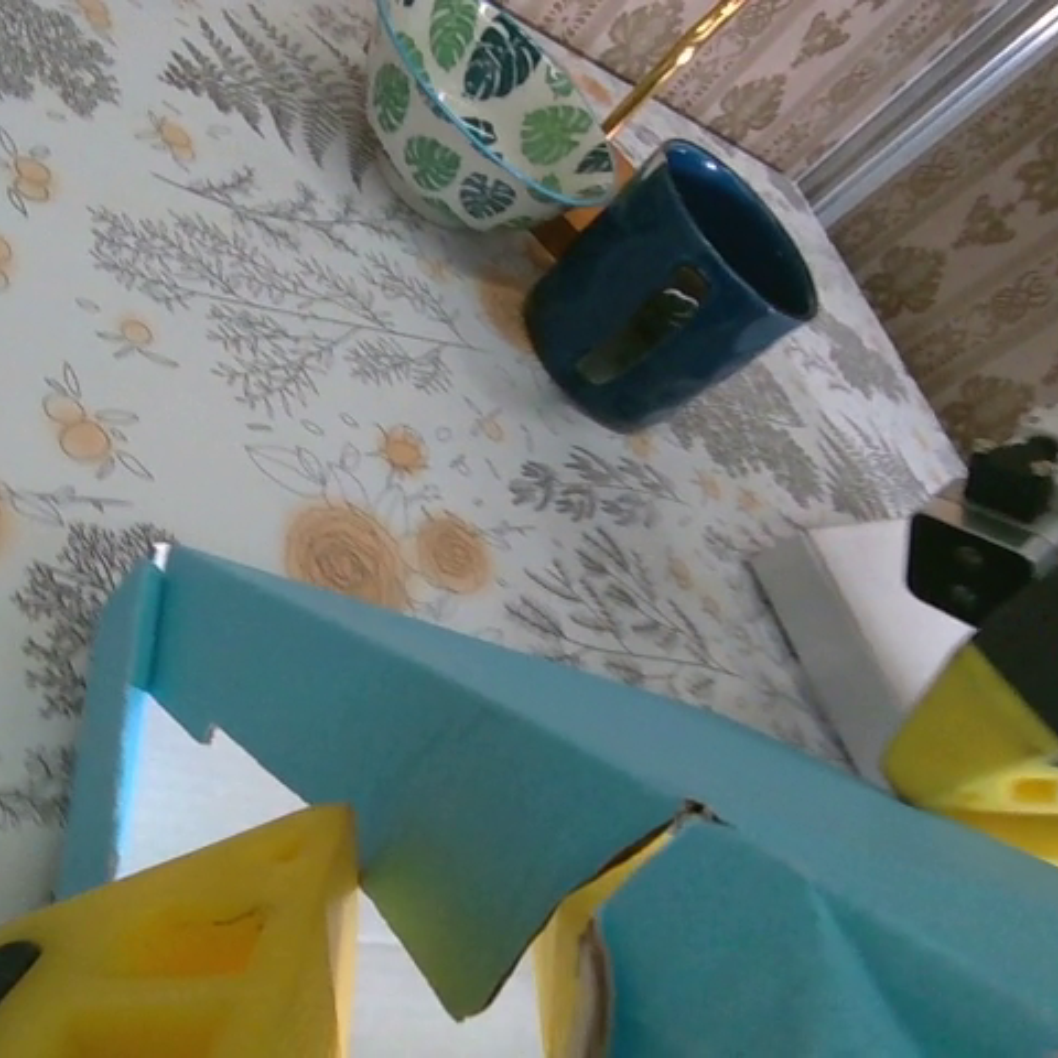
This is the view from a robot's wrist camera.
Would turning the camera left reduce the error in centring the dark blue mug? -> no
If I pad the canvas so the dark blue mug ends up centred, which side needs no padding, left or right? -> left
